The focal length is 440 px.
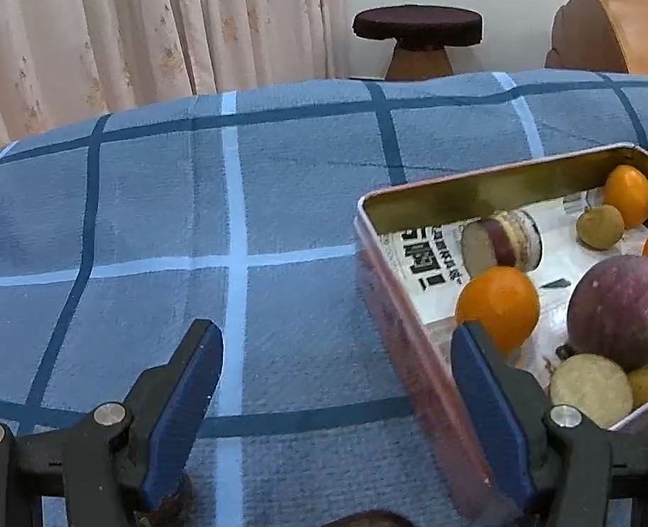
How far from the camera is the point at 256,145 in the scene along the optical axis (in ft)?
0.907

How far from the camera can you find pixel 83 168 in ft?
0.901

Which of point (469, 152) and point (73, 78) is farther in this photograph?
point (73, 78)

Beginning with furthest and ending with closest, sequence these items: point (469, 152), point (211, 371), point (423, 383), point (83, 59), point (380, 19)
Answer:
point (380, 19) → point (83, 59) → point (469, 152) → point (423, 383) → point (211, 371)

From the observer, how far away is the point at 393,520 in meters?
0.114

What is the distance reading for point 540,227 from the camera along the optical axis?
238mm

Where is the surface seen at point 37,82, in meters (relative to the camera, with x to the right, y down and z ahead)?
(-0.732, -0.433, 0.859)

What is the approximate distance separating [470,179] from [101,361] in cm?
21.1

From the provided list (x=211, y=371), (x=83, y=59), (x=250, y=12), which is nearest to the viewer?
(x=211, y=371)

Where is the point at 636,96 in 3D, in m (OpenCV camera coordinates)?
(0.264, -0.132, 0.278)

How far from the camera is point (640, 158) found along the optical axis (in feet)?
0.732

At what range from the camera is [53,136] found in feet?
0.946

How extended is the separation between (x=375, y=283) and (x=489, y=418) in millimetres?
103

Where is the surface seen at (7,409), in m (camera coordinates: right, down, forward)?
(-0.159, 0.079, 0.170)

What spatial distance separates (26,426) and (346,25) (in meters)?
2.558

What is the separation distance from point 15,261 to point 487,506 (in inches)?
12.53

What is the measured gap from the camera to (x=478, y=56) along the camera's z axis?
7.099 ft

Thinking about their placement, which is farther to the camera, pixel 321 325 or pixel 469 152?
pixel 469 152

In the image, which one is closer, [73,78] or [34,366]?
[34,366]

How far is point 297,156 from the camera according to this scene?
276 millimetres

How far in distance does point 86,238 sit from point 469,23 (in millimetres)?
1908

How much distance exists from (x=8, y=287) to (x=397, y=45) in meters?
2.015

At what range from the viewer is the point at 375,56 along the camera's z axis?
2343 millimetres
